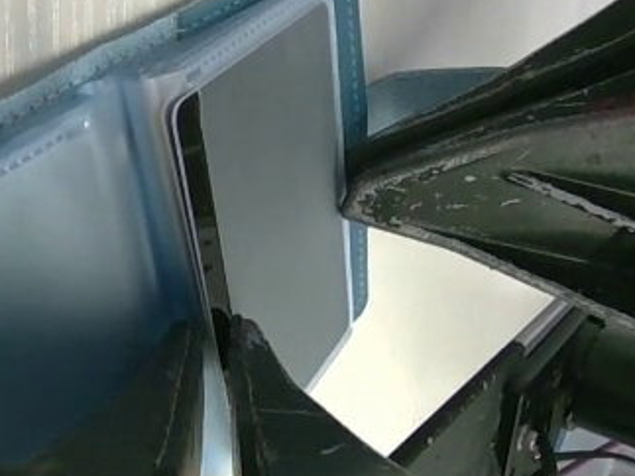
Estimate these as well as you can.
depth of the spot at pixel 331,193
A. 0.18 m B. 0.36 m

A

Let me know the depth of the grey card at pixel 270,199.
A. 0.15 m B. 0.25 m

A

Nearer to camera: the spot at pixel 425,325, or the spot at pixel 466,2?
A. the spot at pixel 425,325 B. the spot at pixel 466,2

B

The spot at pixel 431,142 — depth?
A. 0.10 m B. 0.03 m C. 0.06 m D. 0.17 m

D

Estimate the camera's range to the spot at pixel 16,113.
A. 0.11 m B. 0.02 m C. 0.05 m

A

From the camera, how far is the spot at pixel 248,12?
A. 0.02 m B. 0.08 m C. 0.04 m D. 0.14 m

D

